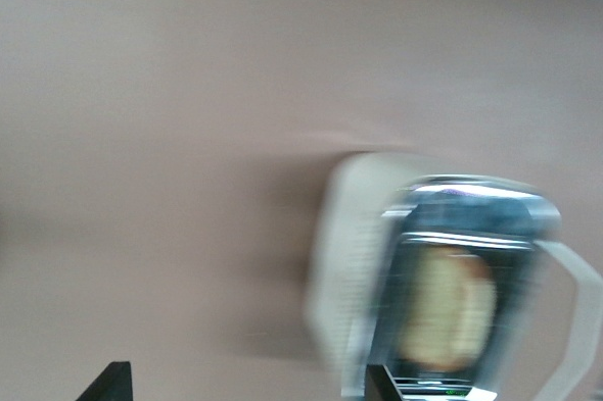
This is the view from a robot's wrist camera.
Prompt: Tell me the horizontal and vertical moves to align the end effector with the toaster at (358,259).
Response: 9.0 cm right, 0.5 cm up

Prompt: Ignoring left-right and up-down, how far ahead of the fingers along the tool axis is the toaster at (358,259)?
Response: 22.0 cm

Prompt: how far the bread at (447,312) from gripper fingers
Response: 25.2 cm

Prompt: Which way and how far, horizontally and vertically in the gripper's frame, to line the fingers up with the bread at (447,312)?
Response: 16.5 cm right, 3.8 cm down

